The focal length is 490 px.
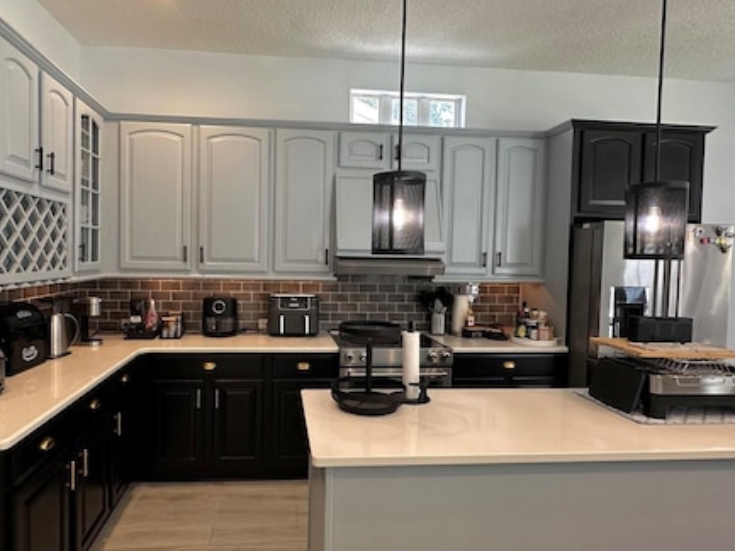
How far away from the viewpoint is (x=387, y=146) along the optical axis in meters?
3.62

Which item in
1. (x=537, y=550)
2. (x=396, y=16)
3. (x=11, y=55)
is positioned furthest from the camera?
(x=396, y=16)

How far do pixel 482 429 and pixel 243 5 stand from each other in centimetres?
267

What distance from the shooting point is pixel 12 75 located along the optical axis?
1974 mm

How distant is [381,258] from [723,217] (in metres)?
2.99

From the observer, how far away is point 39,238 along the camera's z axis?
230 cm

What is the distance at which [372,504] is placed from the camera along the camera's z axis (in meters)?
1.54

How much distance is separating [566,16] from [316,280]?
2.34 meters

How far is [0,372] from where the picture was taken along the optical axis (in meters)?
1.98

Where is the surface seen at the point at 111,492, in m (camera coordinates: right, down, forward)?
(-1.42, 1.20, 2.60)

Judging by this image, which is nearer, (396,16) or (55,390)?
(55,390)

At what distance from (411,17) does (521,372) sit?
2.43 meters

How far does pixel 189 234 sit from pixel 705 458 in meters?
3.02

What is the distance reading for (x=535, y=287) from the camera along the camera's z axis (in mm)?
4002

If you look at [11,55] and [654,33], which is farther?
[654,33]

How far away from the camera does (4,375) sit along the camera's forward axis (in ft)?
6.74

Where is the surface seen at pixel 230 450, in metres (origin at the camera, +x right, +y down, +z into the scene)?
(-0.92, 1.15, 3.19)

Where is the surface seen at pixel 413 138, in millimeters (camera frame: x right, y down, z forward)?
(315, -1000, 3641)

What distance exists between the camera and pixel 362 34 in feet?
10.8

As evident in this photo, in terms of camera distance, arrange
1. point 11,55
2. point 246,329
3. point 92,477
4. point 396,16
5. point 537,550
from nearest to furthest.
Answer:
point 537,550, point 11,55, point 92,477, point 396,16, point 246,329

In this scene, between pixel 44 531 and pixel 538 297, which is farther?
pixel 538 297

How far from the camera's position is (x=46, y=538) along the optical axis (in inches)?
71.7

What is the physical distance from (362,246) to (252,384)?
120 centimetres
